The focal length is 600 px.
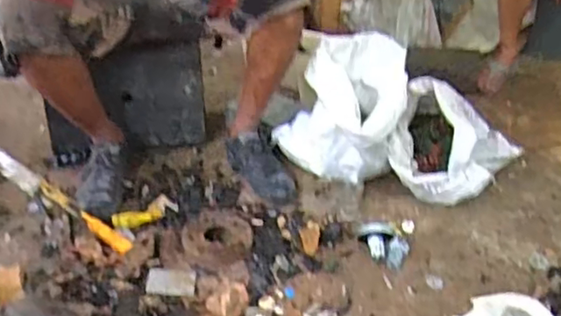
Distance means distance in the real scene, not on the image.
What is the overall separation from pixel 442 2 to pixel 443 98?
43.09 inches

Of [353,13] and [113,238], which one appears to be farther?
[353,13]

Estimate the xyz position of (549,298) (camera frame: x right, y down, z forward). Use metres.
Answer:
(0.536, 0.281, 1.172)

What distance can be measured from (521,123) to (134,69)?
1.120 meters

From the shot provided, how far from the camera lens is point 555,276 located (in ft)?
4.054

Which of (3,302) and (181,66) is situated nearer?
(3,302)

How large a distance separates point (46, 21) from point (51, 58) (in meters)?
0.092

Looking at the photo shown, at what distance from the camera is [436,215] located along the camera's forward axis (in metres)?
1.430

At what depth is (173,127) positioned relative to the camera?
1.636m

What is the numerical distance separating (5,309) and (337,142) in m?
0.791

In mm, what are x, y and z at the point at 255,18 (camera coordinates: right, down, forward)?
(-55, -309, 1359)

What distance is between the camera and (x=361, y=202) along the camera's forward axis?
1.465 m

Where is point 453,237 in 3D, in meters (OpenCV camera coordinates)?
(0.398, 0.182, 1.365)

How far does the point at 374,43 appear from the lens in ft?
4.896

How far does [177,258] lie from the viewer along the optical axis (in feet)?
4.232

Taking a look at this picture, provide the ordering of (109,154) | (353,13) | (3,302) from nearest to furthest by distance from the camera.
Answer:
1. (3,302)
2. (109,154)
3. (353,13)

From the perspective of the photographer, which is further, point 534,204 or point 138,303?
point 534,204

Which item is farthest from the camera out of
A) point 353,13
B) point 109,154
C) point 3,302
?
point 353,13

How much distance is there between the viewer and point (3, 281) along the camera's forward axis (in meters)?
1.224

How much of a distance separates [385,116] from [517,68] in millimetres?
906

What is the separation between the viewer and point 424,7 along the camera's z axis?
6.656 feet

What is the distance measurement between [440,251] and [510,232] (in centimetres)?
20.1

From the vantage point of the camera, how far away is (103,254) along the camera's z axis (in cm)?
128.8
